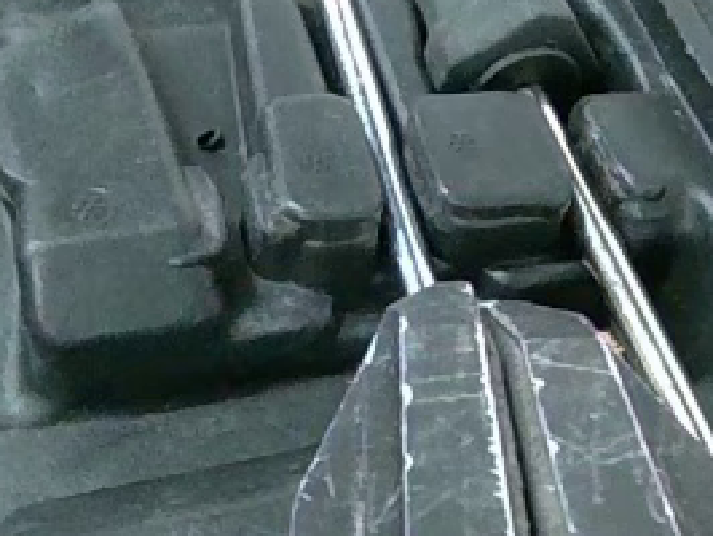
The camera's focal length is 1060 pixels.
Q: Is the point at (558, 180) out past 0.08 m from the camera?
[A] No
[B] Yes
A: B
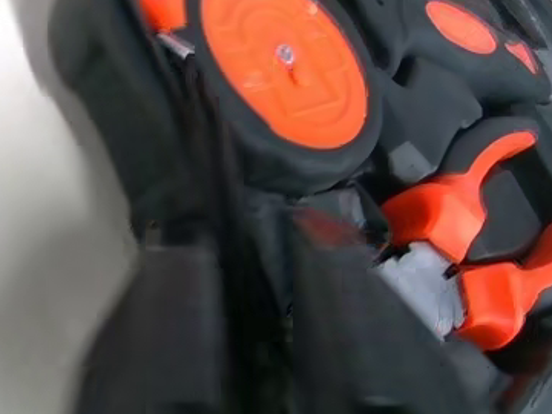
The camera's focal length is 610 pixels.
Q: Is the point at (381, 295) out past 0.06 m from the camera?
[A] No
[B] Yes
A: B
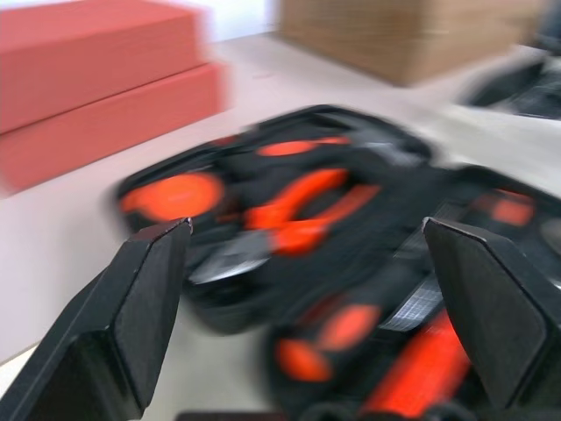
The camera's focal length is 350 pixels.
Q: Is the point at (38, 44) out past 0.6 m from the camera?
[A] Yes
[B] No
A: B
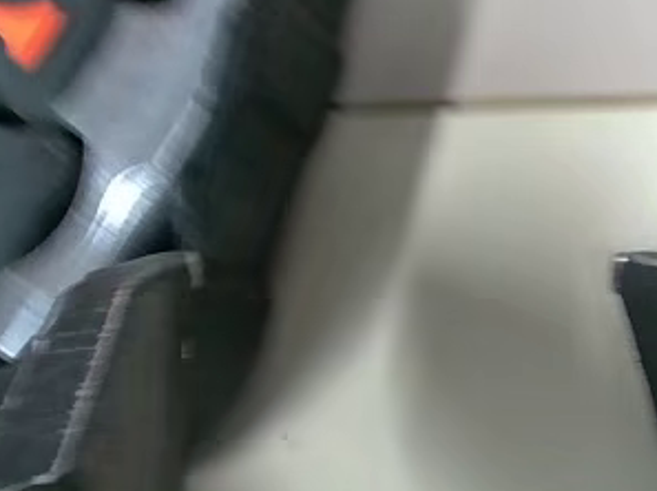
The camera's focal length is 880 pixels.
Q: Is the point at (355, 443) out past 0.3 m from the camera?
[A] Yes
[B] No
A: B
